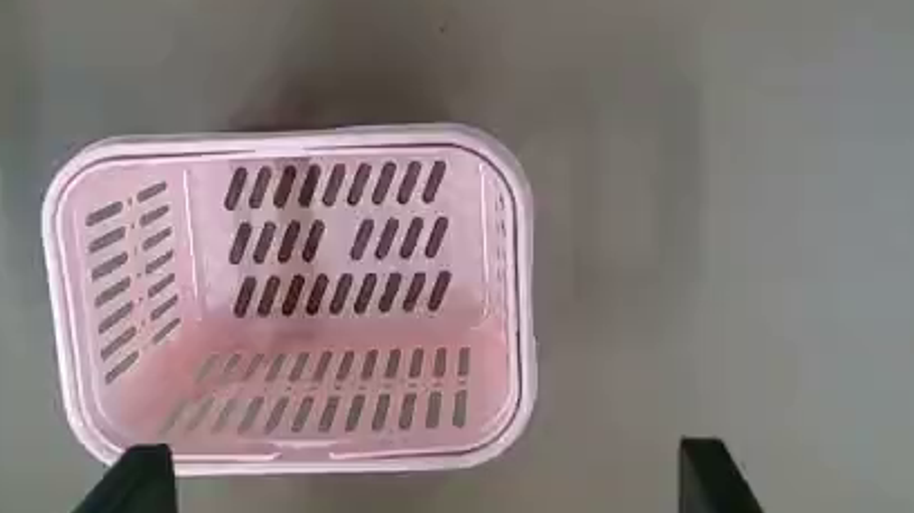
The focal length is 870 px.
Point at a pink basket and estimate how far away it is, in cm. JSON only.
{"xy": [296, 301], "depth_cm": 64.5}
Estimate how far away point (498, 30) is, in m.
0.611
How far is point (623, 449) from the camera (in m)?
0.654
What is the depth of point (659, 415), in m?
0.649
